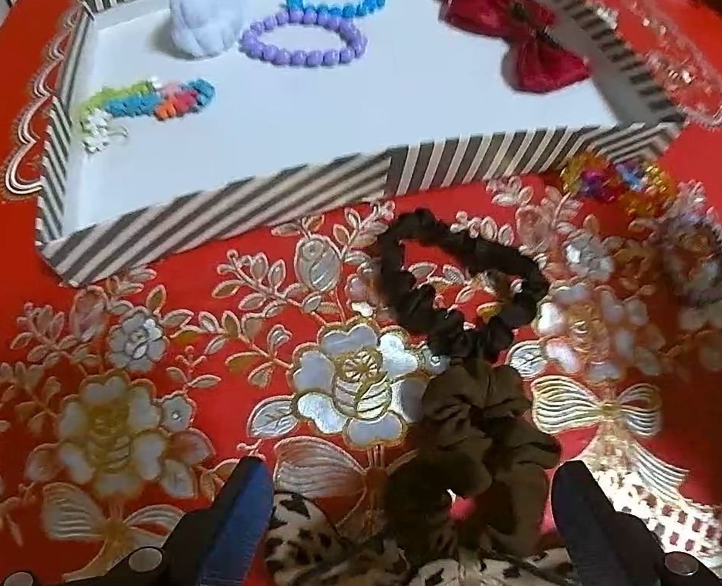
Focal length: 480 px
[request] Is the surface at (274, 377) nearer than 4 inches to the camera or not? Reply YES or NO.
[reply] NO.
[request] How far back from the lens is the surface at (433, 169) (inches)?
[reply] Depth: 8 inches.
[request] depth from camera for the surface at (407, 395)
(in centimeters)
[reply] The depth is 18 centimeters.
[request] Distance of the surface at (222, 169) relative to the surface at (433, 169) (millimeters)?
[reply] roughly 99 millimeters
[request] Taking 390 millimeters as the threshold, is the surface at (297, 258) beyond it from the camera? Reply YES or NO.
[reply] NO.
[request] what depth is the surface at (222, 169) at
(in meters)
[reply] Maybe 0.22 meters.
